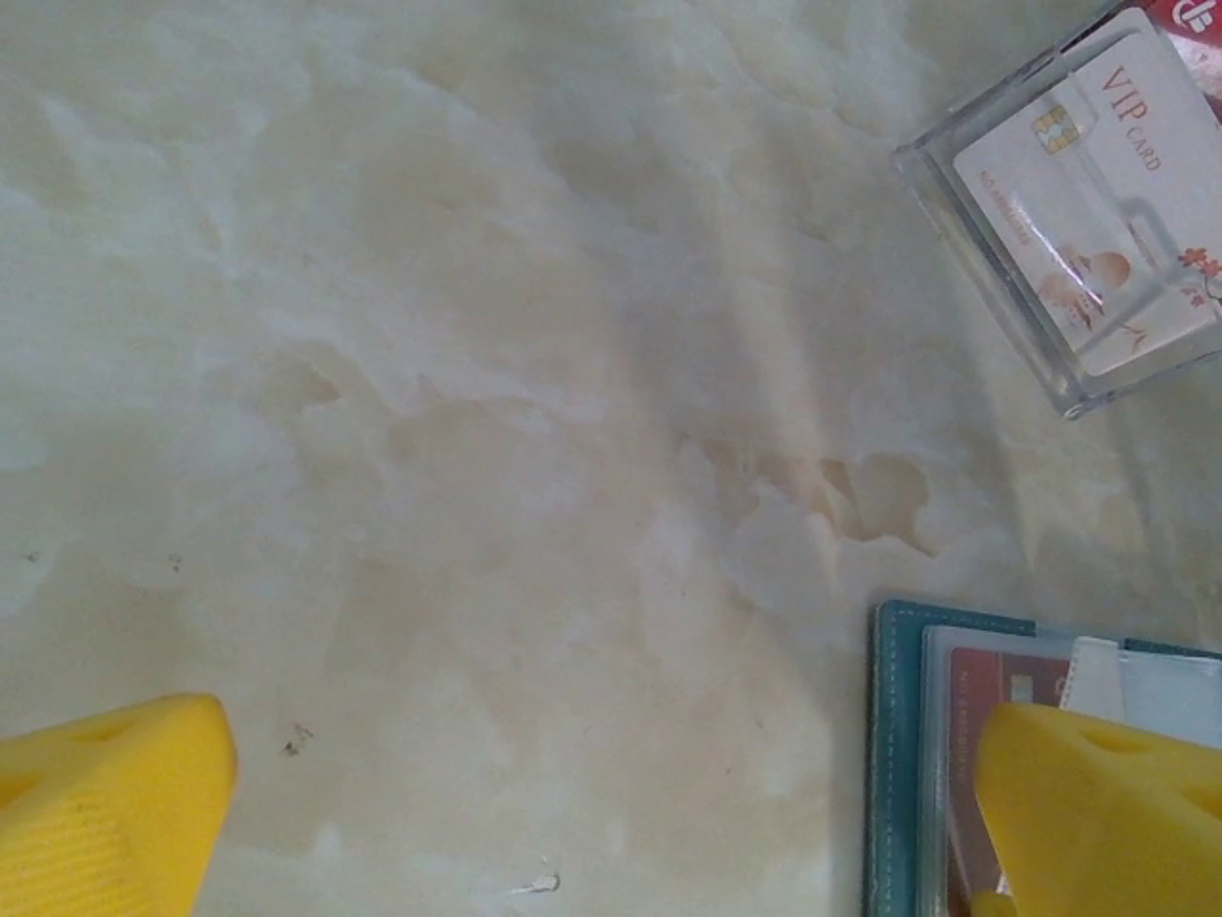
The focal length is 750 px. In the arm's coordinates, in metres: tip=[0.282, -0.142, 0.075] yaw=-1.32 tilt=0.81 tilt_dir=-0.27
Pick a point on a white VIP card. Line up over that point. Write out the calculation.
White VIP card: pixel (1100, 184)
Spot straight below the gripper: (455, 700)
Error right in the image: about 0.175 m
Error up in the image: about 0.145 m
Image right, in the arm's axes = (cos(yaw), sin(yaw)) = (cos(-1.32), sin(-1.32)) = (0.248, -0.969)
Image up, in the arm's axes = (-sin(yaw), cos(yaw)) = (0.969, 0.248)
Move = error right * image right + error up * image up = 0.175 * (0.248, -0.969) + 0.145 * (0.969, 0.248) = (0.184, -0.134) m
Target = tip + move = (0.282, -0.142) + (0.184, -0.134) = (0.466, -0.276) m
Distance to move = sqrt(0.184^2 + (-0.134)^2) = 0.228 m
Lined up before moving (within 0.02 m)? 0.228 >= 0.02, so no
